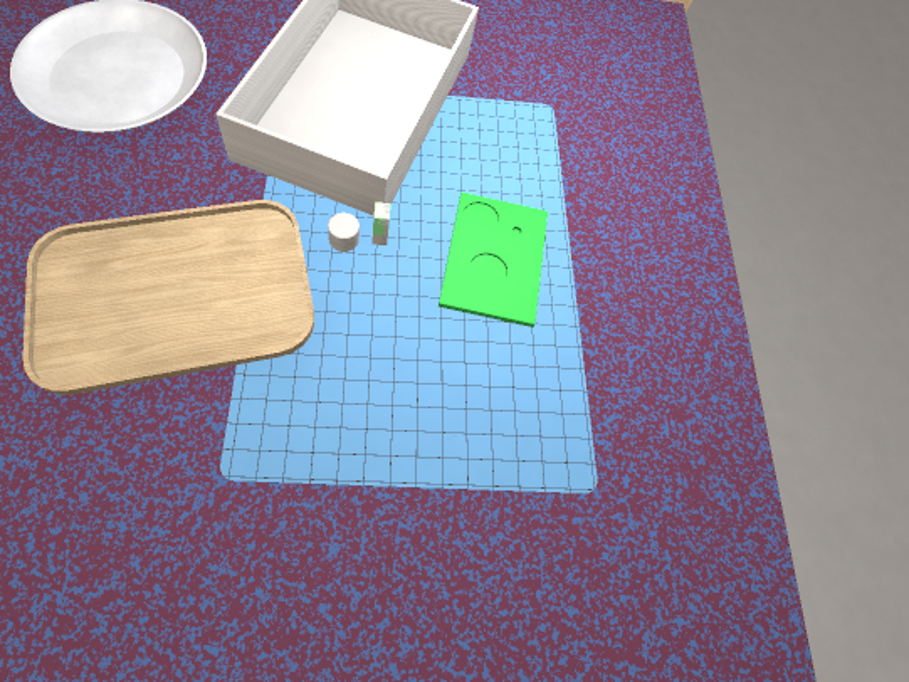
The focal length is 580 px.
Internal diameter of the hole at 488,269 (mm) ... 44
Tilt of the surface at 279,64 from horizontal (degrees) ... 90
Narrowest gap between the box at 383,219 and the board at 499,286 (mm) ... 71
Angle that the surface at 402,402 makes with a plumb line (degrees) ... 90
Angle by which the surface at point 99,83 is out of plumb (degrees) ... 90
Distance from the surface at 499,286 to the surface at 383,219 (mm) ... 149
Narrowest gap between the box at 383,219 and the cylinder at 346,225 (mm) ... 15
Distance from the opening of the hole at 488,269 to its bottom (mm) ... 4
